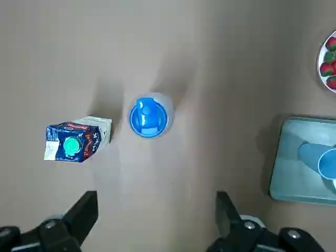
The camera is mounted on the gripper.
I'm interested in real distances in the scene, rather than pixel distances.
The Euclidean distance from point [316, 32] to point [127, 126] measures 573 mm.
The scene depth at point [250, 8] is 530 mm.
Measured in 3D, the distance from point [250, 8] to point [180, 39] is 199 mm.
